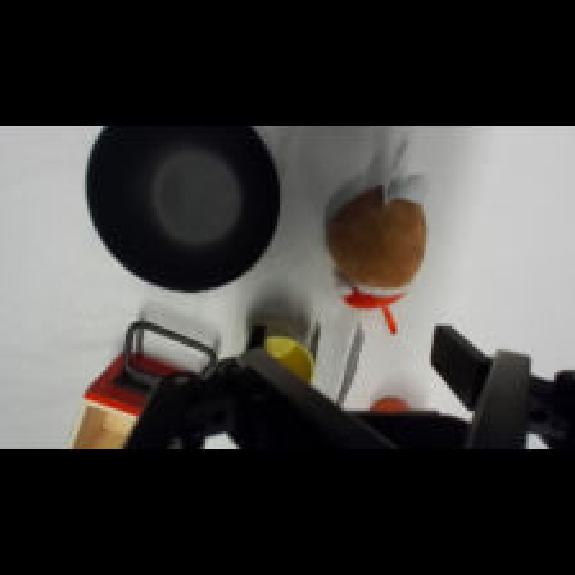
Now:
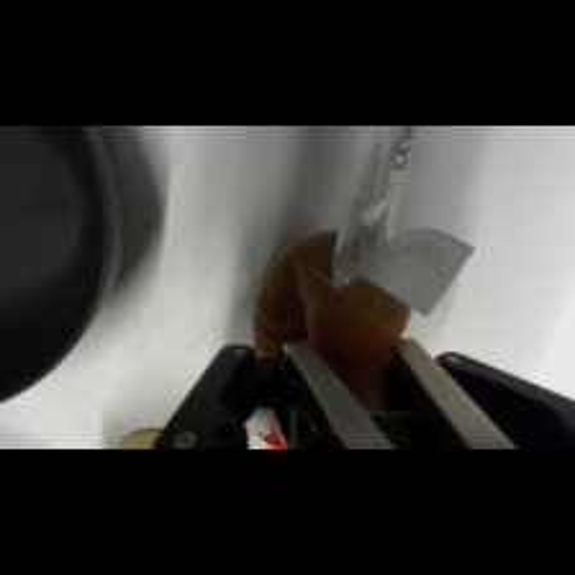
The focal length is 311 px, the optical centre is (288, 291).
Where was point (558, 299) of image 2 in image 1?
[488, 223]
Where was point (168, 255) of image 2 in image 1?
[280, 217]
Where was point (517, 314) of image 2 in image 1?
[466, 234]
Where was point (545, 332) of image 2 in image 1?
[483, 243]
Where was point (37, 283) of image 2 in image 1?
[217, 236]
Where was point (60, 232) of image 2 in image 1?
[229, 209]
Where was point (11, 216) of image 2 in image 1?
[206, 204]
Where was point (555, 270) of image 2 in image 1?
[484, 208]
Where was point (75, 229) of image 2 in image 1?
[236, 207]
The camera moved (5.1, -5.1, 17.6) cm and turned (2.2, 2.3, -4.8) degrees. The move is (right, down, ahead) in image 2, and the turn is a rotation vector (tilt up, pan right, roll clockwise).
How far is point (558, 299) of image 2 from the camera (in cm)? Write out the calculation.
Same point in image 1: (488, 223)
Lens distortion: small
Without the rotation = (488, 223) rotated by (-2.2, -2.3, 4.8) degrees = (474, 253)
Parallax in x = 474 - 558 = -84 px
Pixels from centre = 474 - 288 = 186 px
Depth = (focal length * move right - pixels from centre * move ahead) / parallax = (311 * 5.1 - 186 * 17.6) / (-84) = (1586.1 - 3273.6) / (-84) = -1687.5 / (-84) = 20.1 cm
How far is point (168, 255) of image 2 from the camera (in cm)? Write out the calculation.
Same point in image 1: (280, 217)
Lens distortion: small
Without the rotation = (280, 217) rotated by (-2.2, -2.3, 4.8) degrees = (273, 228)
Parallax in x = 273 - 168 = 105 px
Pixels from centre = 273 - 288 = -15 px
Depth = (focal length * move right - pixels from centre * move ahead) / parallax = (311 * 5.1 - (-15) * 17.6) / 105 = (1586.1 - (-264)) / 105 = 1850.1 / 105 = 17.6 cm
